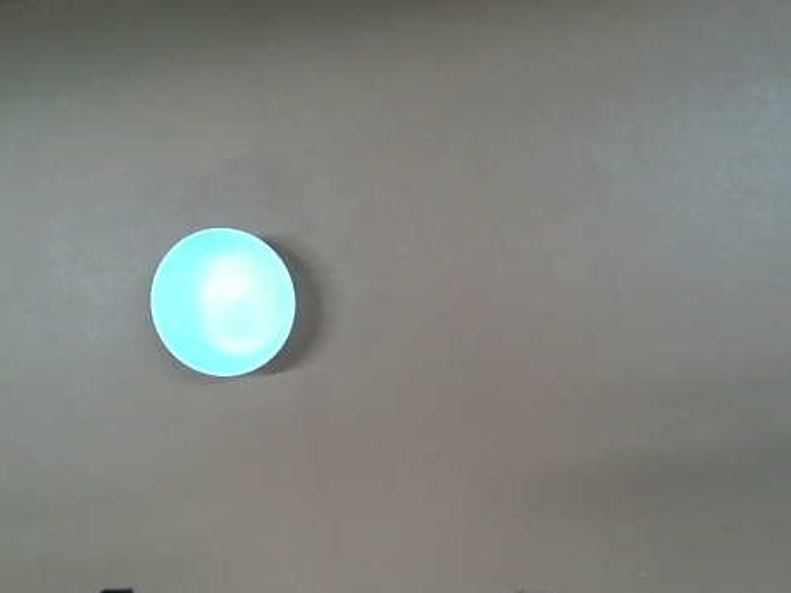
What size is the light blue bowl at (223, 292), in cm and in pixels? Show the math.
Real span ~ 12.3 cm
Opposite edges: (223, 229), (223, 375)
Span in pixels = 375 - 229 = 146 px
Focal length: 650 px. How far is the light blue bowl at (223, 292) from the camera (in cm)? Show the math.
Depth = focal length * real span / span in pixels = 650 * 12.3 / 146 = 54.8 cm
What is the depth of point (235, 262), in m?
0.55
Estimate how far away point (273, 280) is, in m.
0.55
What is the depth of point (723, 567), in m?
0.57
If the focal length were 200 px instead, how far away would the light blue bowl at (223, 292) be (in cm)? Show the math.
Depth = focal length * real span / span in pixels = 200 * 12.3 / 146 = 16.8 cm
